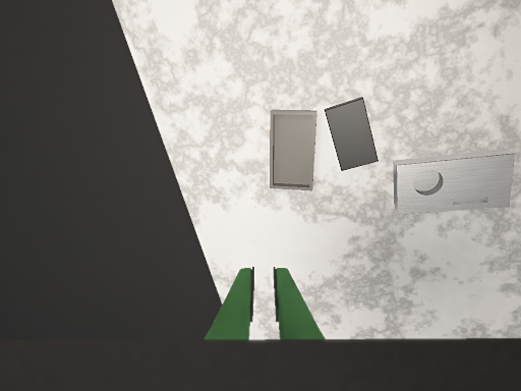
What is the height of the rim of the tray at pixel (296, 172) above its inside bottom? 0.8cm
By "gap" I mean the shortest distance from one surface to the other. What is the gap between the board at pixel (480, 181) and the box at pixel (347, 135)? 1.4cm
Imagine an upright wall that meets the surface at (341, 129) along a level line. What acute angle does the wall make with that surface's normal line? 0 degrees
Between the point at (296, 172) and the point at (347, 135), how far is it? 5.9cm
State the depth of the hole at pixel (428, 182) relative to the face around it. 1.0cm
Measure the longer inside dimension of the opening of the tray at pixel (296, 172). 6.8cm
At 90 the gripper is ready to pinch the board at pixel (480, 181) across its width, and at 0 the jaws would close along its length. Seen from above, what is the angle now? 9 degrees
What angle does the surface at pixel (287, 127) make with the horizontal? 0 degrees
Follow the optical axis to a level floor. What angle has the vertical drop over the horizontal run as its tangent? 66 degrees
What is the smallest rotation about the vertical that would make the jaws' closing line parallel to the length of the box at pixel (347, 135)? 71 degrees
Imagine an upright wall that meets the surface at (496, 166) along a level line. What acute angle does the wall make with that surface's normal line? 0 degrees
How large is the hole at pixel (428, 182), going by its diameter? 2.4cm
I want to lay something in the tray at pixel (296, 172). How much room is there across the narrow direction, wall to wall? 3.5cm
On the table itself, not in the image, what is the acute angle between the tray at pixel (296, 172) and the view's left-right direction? 90 degrees
